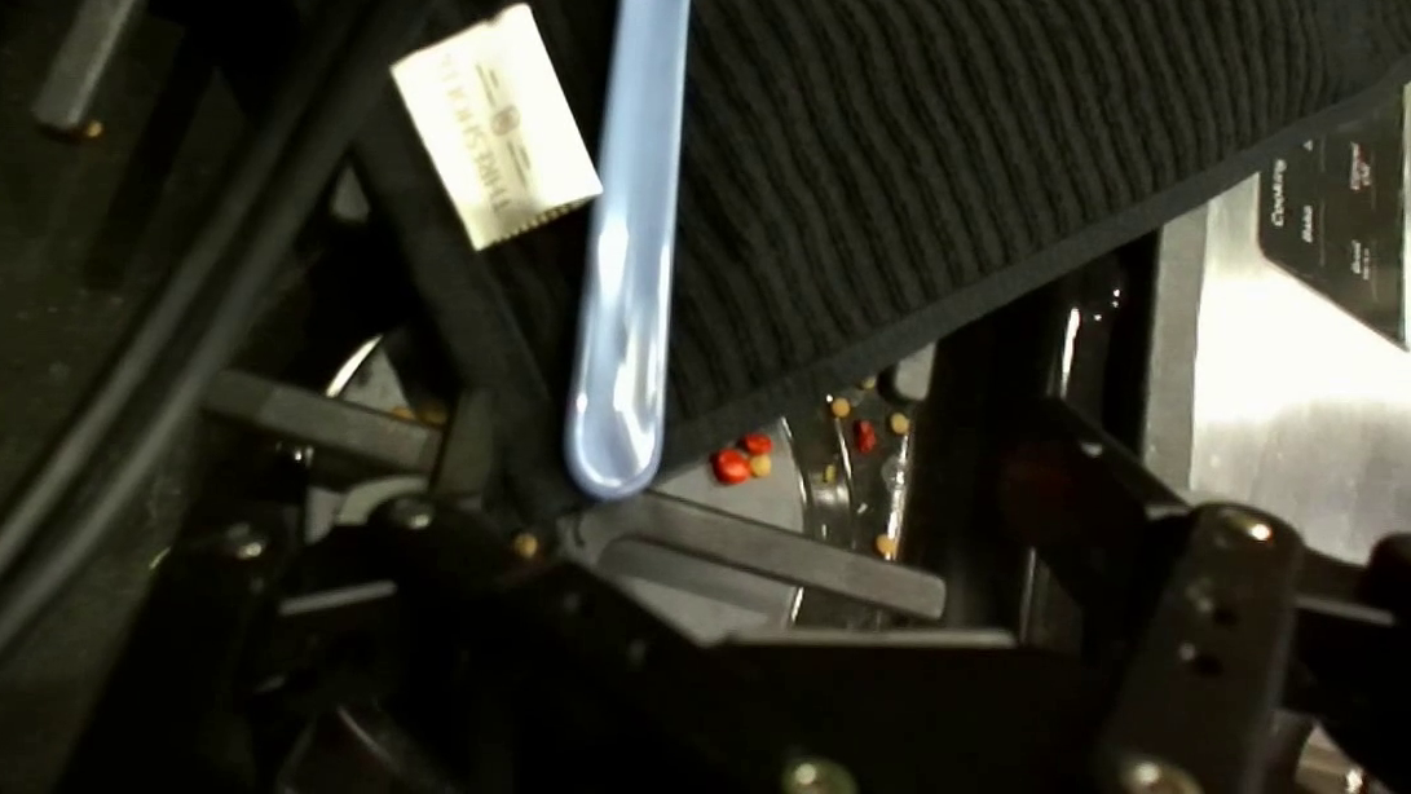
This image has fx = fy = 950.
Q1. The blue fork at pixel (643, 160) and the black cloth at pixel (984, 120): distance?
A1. Around 7.9 centimetres

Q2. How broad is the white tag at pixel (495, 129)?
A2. Around 2.9 centimetres

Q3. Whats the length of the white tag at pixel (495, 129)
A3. Around 4.2 centimetres

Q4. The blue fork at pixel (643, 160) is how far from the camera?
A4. Around 18.5 centimetres

